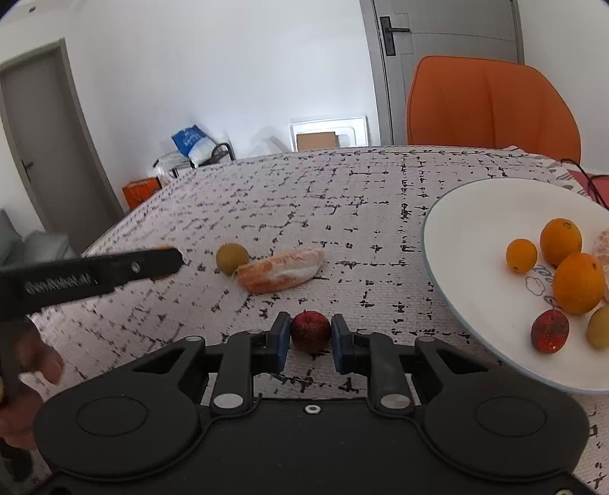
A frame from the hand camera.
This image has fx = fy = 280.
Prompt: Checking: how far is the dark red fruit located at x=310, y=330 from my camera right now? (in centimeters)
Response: 12.6 cm

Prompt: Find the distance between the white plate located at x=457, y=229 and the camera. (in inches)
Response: 7.4 in

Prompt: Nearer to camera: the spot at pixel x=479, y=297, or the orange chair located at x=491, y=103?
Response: The spot at pixel x=479, y=297

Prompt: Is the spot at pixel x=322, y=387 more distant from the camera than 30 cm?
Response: Nope

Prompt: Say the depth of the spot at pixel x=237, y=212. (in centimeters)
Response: 31.9 cm

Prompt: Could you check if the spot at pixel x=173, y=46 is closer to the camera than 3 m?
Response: Yep

